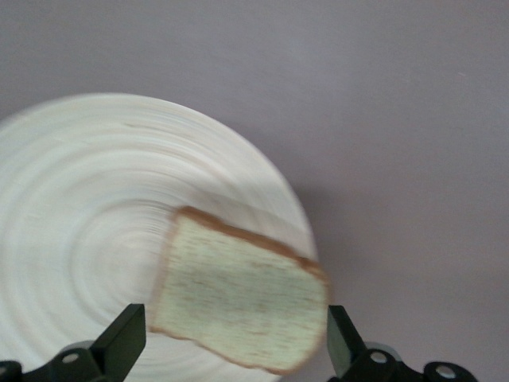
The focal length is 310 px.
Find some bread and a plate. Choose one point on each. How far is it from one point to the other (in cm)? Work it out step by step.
Bread: at (235, 292), depth ≈ 24.5 cm
Plate: at (98, 167), depth ≈ 24.5 cm
Gap in the image plane ≈ 14.8 cm
Depth gap = 24.5 − 24.5 = 0.0 cm
Distance = √(gap in the image plane² + depth gap²) = √(14.8² + 0.0²) = 14.8 cm
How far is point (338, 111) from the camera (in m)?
0.263
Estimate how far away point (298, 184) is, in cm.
27.5
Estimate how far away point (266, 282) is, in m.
0.238
